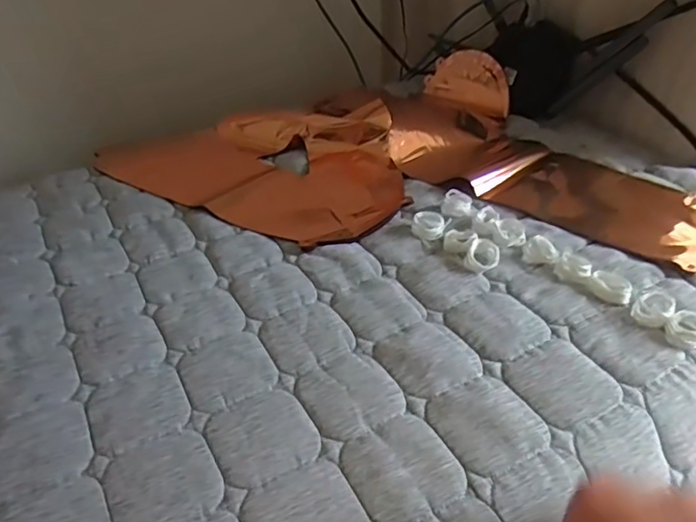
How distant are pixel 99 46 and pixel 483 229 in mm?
627

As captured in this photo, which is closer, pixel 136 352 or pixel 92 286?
pixel 136 352

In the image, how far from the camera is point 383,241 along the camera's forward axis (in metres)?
0.500

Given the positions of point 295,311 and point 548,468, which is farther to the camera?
point 295,311

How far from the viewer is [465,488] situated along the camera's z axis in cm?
31.5

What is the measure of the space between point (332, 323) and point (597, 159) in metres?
0.370

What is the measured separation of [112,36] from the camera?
77.1 centimetres

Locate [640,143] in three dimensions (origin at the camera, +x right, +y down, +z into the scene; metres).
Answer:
(0.333, -0.133, 0.612)

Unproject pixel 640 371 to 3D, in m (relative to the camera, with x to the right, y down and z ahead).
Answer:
(0.204, 0.077, 0.374)

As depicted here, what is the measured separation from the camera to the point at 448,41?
775 millimetres

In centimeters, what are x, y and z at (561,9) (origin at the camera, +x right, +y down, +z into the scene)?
(25.8, -30.5, 64.9)

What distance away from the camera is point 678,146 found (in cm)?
59.1

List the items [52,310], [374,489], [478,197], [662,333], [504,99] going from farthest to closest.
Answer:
[504,99] → [478,197] → [52,310] → [662,333] → [374,489]

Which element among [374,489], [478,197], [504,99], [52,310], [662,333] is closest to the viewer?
[374,489]

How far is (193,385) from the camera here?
0.382 metres

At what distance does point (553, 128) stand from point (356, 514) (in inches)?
20.61

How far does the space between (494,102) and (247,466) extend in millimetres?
539

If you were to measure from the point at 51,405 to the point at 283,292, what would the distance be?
0.627 feet

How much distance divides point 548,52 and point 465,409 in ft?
1.600

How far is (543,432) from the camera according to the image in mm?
340

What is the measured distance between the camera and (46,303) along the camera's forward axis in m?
0.454

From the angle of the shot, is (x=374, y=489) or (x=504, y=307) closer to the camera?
(x=374, y=489)

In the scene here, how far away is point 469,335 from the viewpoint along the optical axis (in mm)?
405
